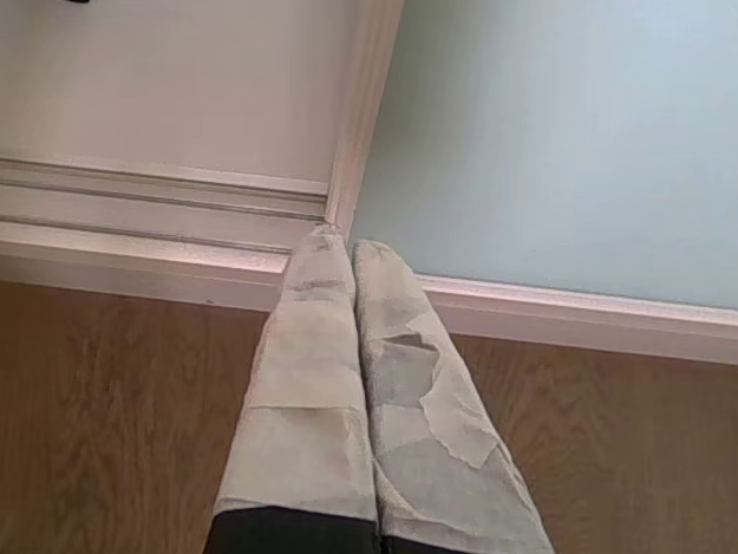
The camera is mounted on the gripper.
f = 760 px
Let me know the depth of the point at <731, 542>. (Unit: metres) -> 0.766 m
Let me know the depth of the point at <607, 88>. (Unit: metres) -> 0.477 m
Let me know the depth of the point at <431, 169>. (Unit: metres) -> 0.559 m
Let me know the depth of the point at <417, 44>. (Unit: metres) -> 0.448 m
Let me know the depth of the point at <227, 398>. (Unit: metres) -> 0.703 m
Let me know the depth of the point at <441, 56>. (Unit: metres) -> 0.455 m
